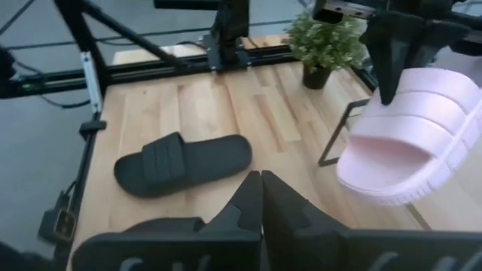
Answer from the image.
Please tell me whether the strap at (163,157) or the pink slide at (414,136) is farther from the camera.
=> The strap sits farther back.
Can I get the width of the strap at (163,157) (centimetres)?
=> It measures about 7.9 centimetres.
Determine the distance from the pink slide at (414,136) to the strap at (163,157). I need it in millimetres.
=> It comes to 388 millimetres.
